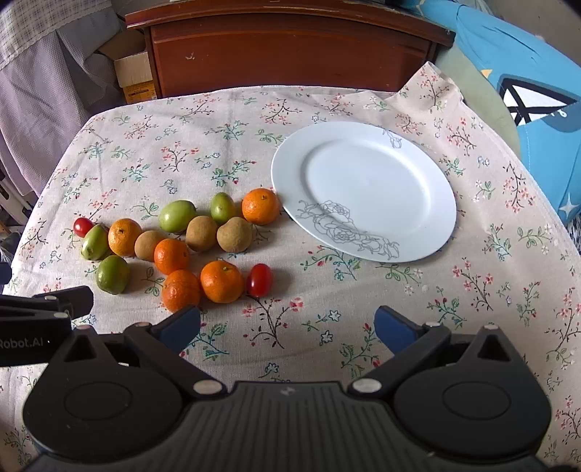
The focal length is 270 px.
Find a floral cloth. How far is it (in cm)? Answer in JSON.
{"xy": [507, 268], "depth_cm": 22.9}
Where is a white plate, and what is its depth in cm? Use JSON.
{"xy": [356, 186], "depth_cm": 27.4}
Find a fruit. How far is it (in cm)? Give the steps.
Pixel: (220, 279)
Opposite edges: (212, 262), (232, 301)
Apparent span = √((232 - 212)² + (301 - 262)²) = 44 px
Physical span ≈ 3.2 cm
Distance from the camera = focal length · physical span / apparent span = 270 · 3.2 / 44 = 19.6 cm
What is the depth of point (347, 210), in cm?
25.4
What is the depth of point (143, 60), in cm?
40.4
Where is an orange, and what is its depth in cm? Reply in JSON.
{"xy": [172, 253], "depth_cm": 19.2}
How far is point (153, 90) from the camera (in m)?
0.477
